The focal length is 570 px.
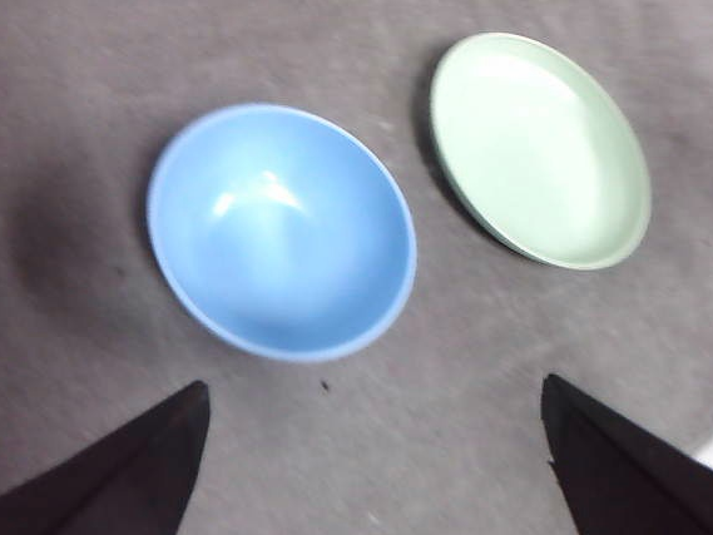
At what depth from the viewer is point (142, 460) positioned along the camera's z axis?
9.5 cm

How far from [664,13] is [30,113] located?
63.9 cm

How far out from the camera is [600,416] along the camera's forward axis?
0.099 meters

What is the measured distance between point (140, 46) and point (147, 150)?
7.1cm

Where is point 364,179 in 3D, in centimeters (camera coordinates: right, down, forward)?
(0.5, -5.3, 33.9)

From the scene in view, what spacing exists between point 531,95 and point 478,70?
0.057 metres

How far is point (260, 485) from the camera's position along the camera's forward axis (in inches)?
11.68

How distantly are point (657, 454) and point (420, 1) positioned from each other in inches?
17.94

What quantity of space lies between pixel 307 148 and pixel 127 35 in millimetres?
133

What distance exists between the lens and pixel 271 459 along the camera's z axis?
30.3 cm

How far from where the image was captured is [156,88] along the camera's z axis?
34.8 cm

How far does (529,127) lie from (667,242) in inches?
6.44

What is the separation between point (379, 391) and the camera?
341 millimetres

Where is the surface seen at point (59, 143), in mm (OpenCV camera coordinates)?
(-160, -67, 314)

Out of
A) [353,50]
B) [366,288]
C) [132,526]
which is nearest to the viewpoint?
[132,526]

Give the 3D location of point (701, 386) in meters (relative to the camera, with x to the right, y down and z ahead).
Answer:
(0.274, 0.095, 0.447)

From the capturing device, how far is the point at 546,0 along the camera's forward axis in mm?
541

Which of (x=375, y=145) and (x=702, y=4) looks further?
(x=702, y=4)

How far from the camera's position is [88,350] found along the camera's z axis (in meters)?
0.286

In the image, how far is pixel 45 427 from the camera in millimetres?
269

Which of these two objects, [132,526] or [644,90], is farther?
[644,90]

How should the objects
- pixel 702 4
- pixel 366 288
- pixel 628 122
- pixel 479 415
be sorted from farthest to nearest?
pixel 702 4 → pixel 628 122 → pixel 479 415 → pixel 366 288

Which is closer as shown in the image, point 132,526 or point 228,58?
point 132,526
